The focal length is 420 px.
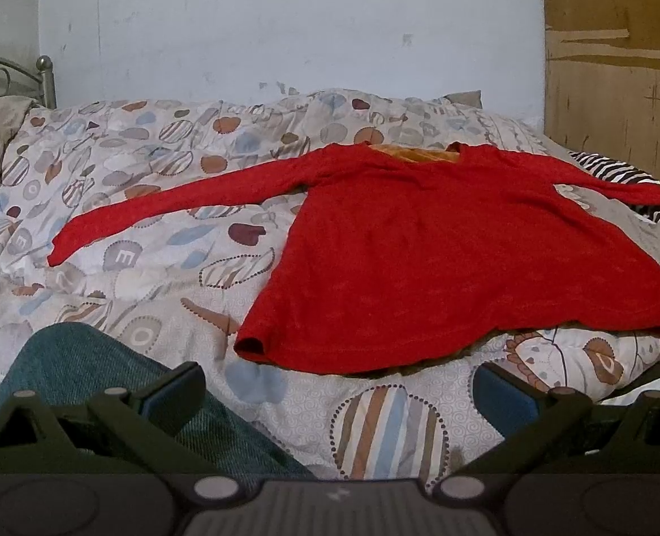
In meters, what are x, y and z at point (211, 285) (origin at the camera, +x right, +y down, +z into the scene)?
(-0.113, 0.017, 0.388)

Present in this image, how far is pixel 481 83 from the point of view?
1537mm

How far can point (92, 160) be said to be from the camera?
2.267ft

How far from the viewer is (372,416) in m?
0.267

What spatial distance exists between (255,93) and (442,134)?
1060mm

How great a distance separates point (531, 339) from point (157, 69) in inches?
71.33

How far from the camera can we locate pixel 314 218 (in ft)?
1.568

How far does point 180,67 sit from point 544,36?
1.553m

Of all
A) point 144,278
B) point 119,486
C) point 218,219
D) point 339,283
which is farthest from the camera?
point 218,219

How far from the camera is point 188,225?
1.702ft

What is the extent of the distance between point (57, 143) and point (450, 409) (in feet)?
3.120

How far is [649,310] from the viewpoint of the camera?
264 millimetres

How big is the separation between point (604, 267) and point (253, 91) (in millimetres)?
1588

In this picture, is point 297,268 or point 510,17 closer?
point 297,268

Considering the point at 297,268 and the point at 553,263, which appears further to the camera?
the point at 297,268

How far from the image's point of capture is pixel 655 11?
2.307 ft

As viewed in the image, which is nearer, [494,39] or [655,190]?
[655,190]

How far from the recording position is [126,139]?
763 millimetres

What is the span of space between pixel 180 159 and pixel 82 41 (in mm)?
1460

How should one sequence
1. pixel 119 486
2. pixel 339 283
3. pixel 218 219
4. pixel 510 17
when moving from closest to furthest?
pixel 119 486 < pixel 339 283 < pixel 218 219 < pixel 510 17

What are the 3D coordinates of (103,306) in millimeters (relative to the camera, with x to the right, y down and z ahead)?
(-234, 40, 387)

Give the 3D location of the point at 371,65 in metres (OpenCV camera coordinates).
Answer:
(0.162, -0.809, 1.540)

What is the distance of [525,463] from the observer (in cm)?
6.4
